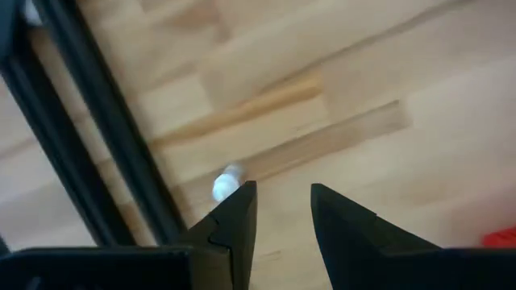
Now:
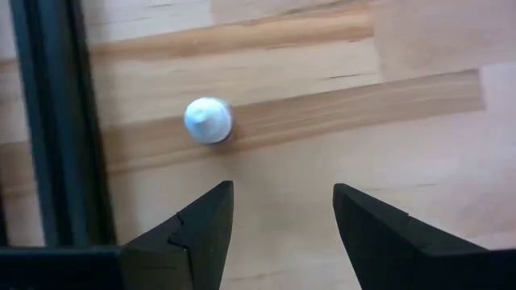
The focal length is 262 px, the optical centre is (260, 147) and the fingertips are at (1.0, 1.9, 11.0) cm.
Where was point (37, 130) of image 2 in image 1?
[135, 193]
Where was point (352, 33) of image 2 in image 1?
[305, 95]
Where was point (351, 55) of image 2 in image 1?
[307, 110]
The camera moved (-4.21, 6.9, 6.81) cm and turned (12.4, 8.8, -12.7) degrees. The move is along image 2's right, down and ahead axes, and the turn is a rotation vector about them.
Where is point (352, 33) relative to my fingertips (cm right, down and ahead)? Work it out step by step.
Same point in image 1: (305, 95)
Lens distortion: small
With the camera's turn undone = (305, 95) rotated by (-12.4, -8.8, 12.7) degrees = (268, 159)
Parallax in y = 159 − 33 = 126 px
Pixels from centre = 159 − 147 = 12 px
Depth = (focal length × move down − pixels from centre × move ahead) / parallax = (262 × 6.9 − 12 × 6.81) / 126 = (1807.8 − 81.72) / 126 = 1726.08 / 126 = 13.7 cm
Right of the camera = (x − centre x) × depth / focal length = (352 − 260) × 13.7 / 262 = 4.8 cm
Down from the camera = (y − centre y) × depth / focal length = (33 − 147) × 13.7 / 262 = -6.0 cm
Offset = (right, down, depth) − fingertips = (4.8, -6.0, 13.7) − (1.0, 1.9, 11.0) = (3.8, -7.9, 2.7) cm
Is that point where the fingertips would close? no
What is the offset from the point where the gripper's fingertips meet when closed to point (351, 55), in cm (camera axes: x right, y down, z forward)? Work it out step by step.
Same point in image 1: (307, 110)
Lens distortion: small
With the camera's turn undone = (307, 110) rotated by (-12.4, -8.8, 12.7) degrees = (267, 173)
Parallax in y = 173 − 55 = 118 px
Pixels from centre = 173 − 147 = 26 px
Depth = (focal length × move down − pixels from centre × move ahead) / parallax = (262 × 6.9 − 26 × 6.81) / 118 = (1807.8 − 177.06) / 118 = 1630.74 / 118 = 13.8 cm
Right of the camera = (x − centre x) × depth / focal length = (351 − 260) × 13.8 / 262 = 4.8 cm
Down from the camera = (y − centre y) × depth / focal length = (55 − 147) × 13.8 / 262 = -4.8 cm
Offset = (right, down, depth) − fingertips = (4.8, -4.8, 13.8) − (1.0, 1.9, 11.0) = (3.8, -6.7, 2.8) cm
Is that point where the fingertips would close? no
